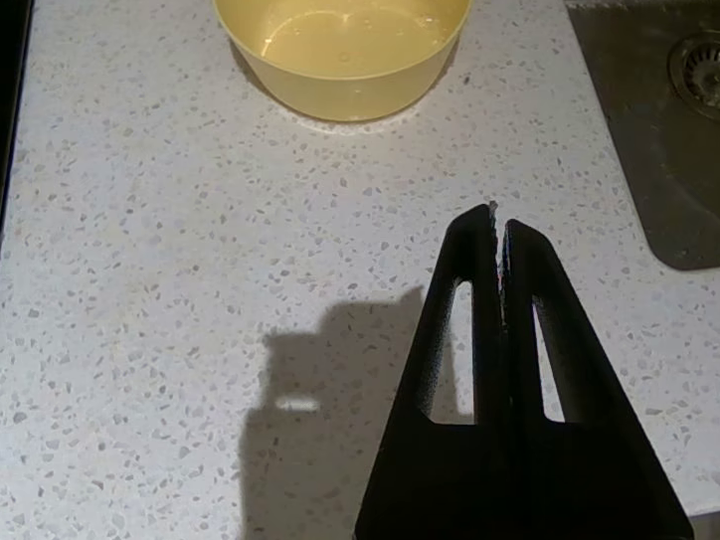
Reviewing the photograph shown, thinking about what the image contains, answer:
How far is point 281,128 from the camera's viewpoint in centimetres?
31.8

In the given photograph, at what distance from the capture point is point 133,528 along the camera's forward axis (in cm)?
24.7

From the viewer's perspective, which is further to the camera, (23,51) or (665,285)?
(23,51)

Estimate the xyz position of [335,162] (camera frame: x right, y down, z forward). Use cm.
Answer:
(-1.1, -5.1, 30.7)

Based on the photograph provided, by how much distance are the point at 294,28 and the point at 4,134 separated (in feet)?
0.484

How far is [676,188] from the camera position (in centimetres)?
53.6

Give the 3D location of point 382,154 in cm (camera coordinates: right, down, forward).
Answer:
(1.1, -5.5, 30.7)

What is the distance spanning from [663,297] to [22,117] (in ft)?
1.018

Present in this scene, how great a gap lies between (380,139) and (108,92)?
138 millimetres

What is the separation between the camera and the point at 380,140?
310mm

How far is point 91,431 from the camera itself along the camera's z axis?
0.862 feet

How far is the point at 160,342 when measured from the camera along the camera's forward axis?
27.6 cm

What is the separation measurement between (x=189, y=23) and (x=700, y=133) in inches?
17.86

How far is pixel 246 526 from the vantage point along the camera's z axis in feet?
0.802

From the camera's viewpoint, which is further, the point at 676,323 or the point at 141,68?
the point at 141,68

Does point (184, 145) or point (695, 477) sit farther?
point (184, 145)

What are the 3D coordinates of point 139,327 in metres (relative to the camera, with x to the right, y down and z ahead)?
(-0.091, 0.024, 0.279)

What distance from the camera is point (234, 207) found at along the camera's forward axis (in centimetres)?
30.1

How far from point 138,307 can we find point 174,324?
18mm

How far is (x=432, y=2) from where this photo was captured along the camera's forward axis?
0.329 meters

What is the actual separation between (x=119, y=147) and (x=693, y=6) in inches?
23.31
